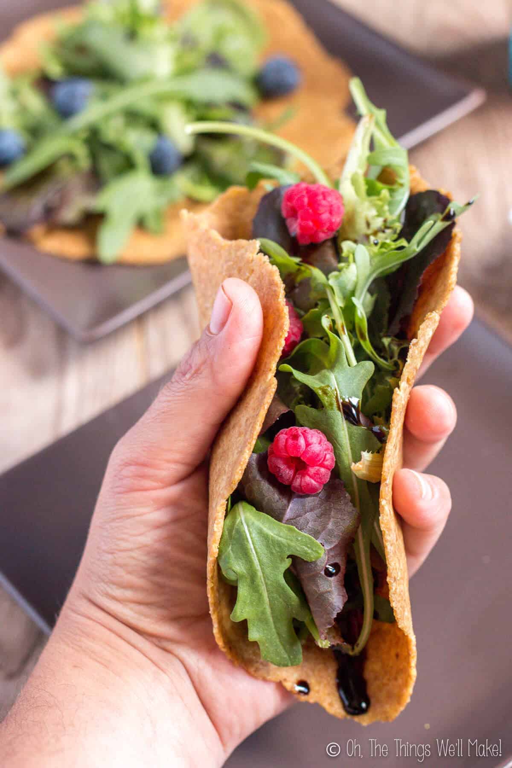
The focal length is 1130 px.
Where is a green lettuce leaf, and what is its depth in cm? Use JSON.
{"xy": [266, 580], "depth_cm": 32.1}
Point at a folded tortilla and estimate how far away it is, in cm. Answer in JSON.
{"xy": [243, 428], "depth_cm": 32.4}
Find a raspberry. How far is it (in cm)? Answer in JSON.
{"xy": [301, 459], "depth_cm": 32.0}
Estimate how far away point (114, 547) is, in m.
0.357
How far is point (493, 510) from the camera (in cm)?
40.9
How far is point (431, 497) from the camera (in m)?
0.332
